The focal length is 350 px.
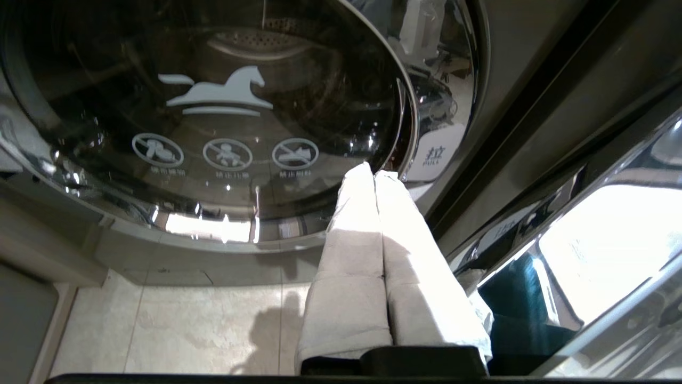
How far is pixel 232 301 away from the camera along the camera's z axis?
840 mm

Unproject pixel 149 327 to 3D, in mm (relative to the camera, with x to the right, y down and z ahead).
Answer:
(-451, 300, 793)

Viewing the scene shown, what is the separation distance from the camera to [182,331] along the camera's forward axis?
0.796 meters

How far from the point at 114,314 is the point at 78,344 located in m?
0.088

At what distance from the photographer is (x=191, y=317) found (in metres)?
0.812

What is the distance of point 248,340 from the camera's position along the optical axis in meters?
0.801

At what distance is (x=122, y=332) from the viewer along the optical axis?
782 millimetres

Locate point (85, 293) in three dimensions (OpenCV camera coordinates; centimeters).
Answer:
(-60.8, 22.5, 80.2)

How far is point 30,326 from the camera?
0.696 m

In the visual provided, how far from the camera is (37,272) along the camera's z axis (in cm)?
65.6

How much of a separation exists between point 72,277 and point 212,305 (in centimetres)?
29.3

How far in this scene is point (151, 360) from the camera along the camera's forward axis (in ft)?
2.494

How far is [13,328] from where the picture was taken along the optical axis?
0.658 metres

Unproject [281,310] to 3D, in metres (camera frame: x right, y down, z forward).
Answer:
(-0.150, 0.274, 0.839)
